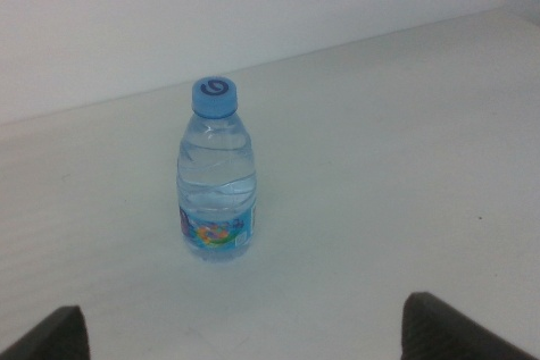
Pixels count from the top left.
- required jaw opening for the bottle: 62 millimeters
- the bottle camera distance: 399 millimeters
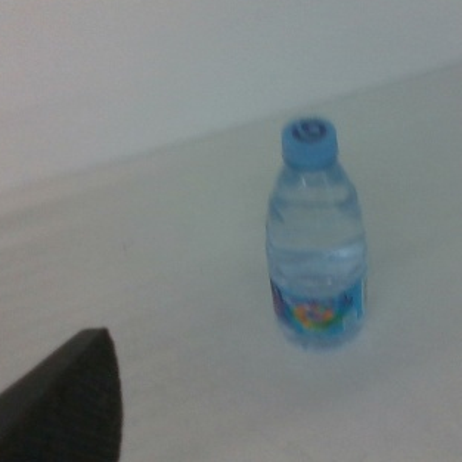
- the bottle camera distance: 415 millimeters
